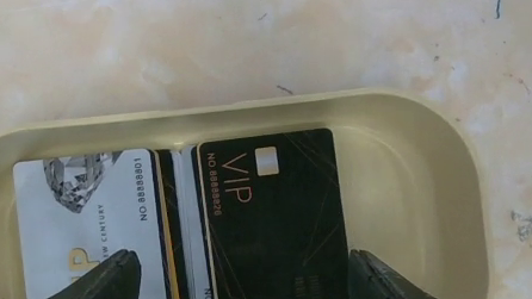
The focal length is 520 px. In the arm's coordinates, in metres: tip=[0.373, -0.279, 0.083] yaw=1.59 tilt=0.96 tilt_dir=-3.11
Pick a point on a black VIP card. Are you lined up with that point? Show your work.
Black VIP card: pixel (270, 204)
Spot straight below the gripper: (243, 259)
Error right in the image ≈ 0.010 m
Error up in the image ≈ 0.022 m
Image right, in the arm's axes = (cos(yaw), sin(yaw)) = (cos(1.59), sin(1.59)) = (-0.019, 1.000)
Image up, in the arm's axes = (-sin(yaw), cos(yaw)) = (-1.000, -0.019)
Move = error right × image right + error up × image up = 0.010 × (-0.019, 1.000) + 0.022 × (-1.000, -0.019) = (-0.022, 0.010) m
Target = tip + move = (0.373, -0.279) + (-0.022, 0.010) = (0.351, -0.269) m
Distance to move = √((-0.022)² + 0.010²) = 0.024 m
Lined up (within 0.02 m)? 0.024 ≥ 0.02, so no
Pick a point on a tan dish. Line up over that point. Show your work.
Tan dish: pixel (403, 156)
Spot straight below the gripper: (243, 259)
Error right in the image ≈ 0.067 m
Error up in the image ≈ 0.044 m
Image right, in the arm's axes = (cos(yaw), sin(yaw)) = (cos(1.59), sin(1.59)) = (-0.019, 1.000)
Image up, in the arm's axes = (-sin(yaw), cos(yaw)) = (-1.000, -0.019)
Move = error right × image right + error up × image up = 0.067 × (-0.019, 1.000) + 0.044 × (-1.000, -0.019) = (-0.045, 0.066) m
Target = tip + move = (0.373, -0.279) + (-0.045, 0.066) = (0.328, -0.213) m
Distance to move = √((-0.045)² + 0.066²) = 0.080 m
Lined up before moving (within 0.02 m)? 0.080 ≥ 0.02, so no
